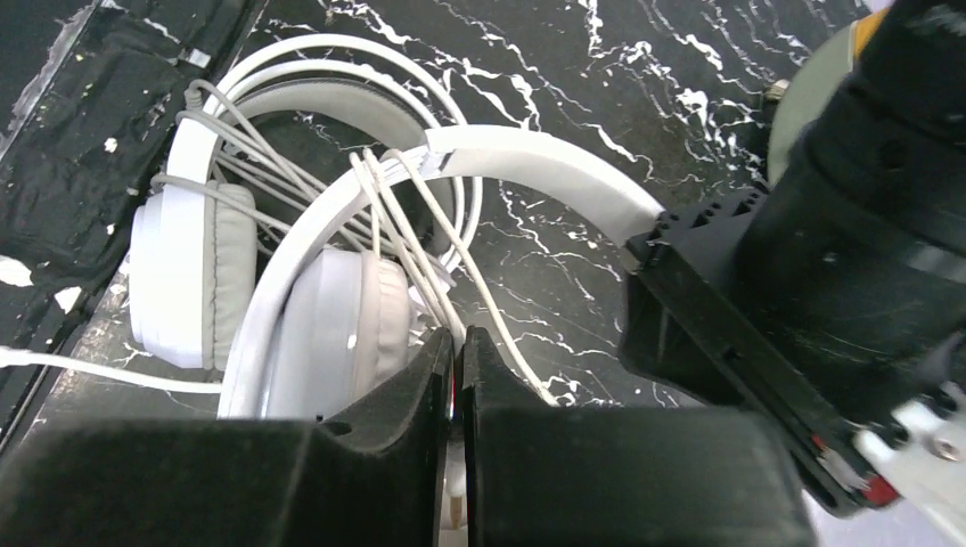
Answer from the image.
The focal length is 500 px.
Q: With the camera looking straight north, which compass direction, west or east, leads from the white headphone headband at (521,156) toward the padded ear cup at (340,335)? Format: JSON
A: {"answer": "west"}
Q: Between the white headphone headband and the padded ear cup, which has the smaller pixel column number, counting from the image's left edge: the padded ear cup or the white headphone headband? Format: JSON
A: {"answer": "the padded ear cup"}
